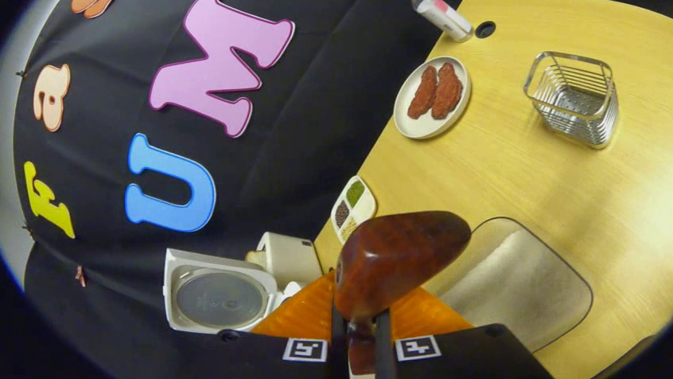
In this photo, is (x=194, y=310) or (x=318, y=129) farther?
(x=318, y=129)

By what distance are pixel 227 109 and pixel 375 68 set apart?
44.6 centimetres

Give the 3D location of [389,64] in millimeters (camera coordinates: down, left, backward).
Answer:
(-422, -156, -669)

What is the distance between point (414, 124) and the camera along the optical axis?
1.751 feet

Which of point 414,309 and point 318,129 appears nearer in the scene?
point 414,309

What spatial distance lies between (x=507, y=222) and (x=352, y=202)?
0.408m

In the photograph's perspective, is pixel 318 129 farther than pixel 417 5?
Yes

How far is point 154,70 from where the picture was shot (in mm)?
486

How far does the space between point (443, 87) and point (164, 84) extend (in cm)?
70.7

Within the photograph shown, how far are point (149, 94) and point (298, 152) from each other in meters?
0.491

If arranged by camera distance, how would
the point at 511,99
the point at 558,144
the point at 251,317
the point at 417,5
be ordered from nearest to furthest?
the point at 558,144
the point at 511,99
the point at 417,5
the point at 251,317

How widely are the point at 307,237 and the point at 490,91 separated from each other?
732 mm

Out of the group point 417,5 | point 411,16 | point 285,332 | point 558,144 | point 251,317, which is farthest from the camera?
point 411,16

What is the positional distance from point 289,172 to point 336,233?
244 mm

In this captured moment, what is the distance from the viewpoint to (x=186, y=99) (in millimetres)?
556

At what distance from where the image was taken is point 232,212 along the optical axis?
29.11 inches

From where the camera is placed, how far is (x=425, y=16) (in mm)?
402

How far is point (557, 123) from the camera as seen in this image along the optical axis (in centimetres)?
23.0

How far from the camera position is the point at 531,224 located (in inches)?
10.49

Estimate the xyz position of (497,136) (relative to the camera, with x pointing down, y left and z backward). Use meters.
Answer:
(-0.092, -0.264, -0.349)

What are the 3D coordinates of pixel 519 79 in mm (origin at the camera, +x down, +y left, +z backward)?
(-205, -314, -312)

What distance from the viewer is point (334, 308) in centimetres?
9.7

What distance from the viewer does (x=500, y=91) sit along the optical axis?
13.76 inches
